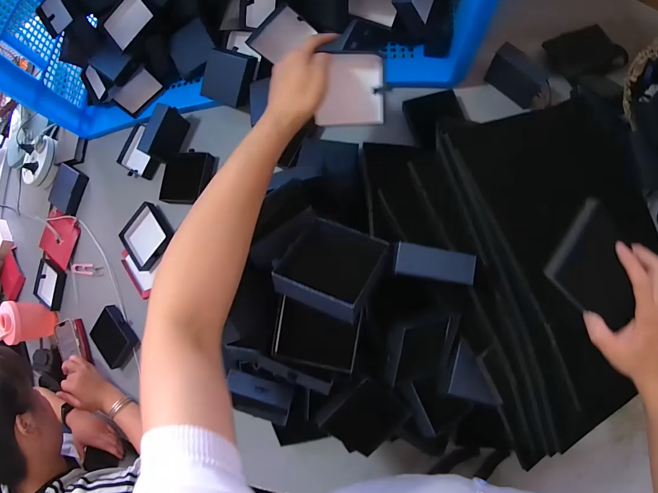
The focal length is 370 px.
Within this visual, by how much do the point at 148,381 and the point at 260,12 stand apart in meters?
0.557

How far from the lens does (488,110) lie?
1.729 feet

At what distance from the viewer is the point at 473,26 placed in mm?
403

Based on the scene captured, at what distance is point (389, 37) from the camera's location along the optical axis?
56.1 cm

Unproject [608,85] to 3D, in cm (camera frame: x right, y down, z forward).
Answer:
(51.3, -32.7, 49.9)

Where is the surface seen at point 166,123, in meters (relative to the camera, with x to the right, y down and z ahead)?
(-0.303, -0.218, 0.590)

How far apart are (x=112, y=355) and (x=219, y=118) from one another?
18.87 inches

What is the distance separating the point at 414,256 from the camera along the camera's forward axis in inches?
14.08

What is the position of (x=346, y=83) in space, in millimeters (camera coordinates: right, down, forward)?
(12, -188, 393)

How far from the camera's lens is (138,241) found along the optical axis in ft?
1.972

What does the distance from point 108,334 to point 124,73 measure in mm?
463

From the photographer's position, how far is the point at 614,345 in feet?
0.872

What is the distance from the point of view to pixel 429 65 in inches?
21.69

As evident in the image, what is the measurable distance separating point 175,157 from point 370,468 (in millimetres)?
615

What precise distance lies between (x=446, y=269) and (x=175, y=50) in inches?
23.32

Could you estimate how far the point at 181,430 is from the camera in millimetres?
206

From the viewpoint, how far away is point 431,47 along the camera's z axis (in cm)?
54.3

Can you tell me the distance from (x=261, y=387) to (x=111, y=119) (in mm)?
607
